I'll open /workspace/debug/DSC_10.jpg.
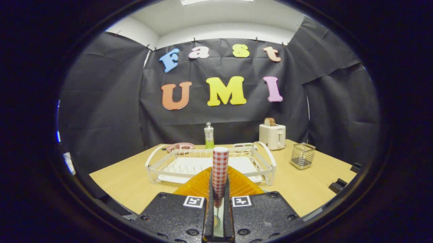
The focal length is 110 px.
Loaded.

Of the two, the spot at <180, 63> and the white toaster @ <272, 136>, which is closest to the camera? The white toaster @ <272, 136>
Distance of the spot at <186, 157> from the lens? 52.4 centimetres
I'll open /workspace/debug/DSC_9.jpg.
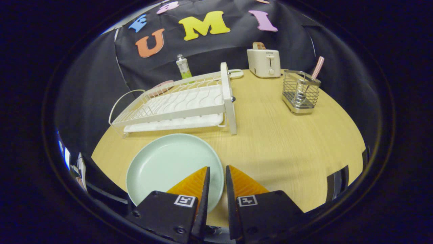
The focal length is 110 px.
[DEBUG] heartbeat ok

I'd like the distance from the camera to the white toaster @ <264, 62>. 38.6 centimetres
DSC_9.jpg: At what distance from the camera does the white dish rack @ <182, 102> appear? 36.0 centimetres
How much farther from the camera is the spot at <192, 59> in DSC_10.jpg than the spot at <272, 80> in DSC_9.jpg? 46.5 centimetres
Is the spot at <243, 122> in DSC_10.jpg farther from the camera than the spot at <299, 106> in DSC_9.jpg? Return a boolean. True
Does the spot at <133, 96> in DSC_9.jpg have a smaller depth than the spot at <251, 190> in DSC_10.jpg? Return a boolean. False
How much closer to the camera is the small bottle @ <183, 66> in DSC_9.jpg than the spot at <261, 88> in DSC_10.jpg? 43.7 centimetres
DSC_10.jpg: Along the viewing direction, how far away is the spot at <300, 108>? 87.3 centimetres
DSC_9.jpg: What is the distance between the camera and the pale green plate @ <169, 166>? 18.2 centimetres
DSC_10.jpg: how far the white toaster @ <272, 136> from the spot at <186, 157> 51.4 centimetres
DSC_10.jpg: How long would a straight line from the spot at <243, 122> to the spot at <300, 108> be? 64.4 centimetres
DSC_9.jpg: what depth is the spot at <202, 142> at 18.6 centimetres
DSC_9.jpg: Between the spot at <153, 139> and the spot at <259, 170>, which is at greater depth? The spot at <153, 139>
